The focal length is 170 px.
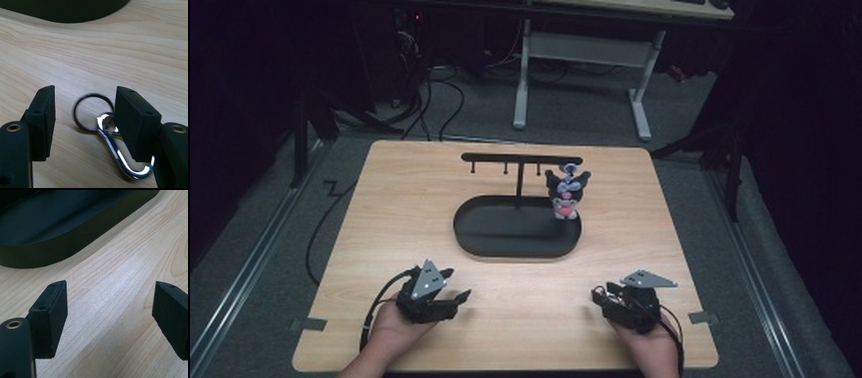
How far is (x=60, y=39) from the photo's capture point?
0.572 ft

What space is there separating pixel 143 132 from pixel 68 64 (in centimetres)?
10.2

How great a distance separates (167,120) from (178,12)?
0.411 feet

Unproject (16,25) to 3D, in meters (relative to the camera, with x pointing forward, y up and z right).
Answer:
(0.187, 0.080, -0.090)

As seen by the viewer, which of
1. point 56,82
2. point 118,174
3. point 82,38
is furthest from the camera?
point 82,38

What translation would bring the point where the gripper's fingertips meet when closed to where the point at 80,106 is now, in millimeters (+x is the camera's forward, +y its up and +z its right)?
(24, -2, -5)

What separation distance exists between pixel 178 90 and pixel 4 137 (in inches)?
5.18

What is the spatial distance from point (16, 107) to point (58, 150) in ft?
0.171

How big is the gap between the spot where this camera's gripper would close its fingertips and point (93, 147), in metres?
0.031

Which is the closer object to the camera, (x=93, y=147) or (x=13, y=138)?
(x=13, y=138)

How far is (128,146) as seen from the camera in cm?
8.9

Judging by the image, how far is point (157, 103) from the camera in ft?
0.455

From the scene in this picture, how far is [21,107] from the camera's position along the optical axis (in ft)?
0.445

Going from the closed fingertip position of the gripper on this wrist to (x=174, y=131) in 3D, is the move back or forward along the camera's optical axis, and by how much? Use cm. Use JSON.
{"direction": "back", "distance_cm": 3.9}

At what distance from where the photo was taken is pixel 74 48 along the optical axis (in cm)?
16.7

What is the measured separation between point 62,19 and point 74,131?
0.124m

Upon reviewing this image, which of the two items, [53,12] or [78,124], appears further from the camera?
[53,12]

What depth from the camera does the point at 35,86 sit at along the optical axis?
14.6cm

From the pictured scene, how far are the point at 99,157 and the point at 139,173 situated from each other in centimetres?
2.6

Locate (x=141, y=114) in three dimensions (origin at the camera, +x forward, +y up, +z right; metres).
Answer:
(0.077, -0.009, 0.020)

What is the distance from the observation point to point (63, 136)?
0.409 feet

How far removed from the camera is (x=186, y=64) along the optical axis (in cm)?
15.7

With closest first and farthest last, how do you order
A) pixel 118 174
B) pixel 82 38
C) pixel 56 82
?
pixel 118 174 → pixel 56 82 → pixel 82 38

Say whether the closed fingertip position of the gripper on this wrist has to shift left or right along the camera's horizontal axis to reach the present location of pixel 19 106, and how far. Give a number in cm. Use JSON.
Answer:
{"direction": "left", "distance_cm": 5.6}

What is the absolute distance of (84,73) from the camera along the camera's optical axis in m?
0.153

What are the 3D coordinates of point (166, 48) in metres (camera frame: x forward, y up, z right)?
(0.166, 0.041, 0.065)
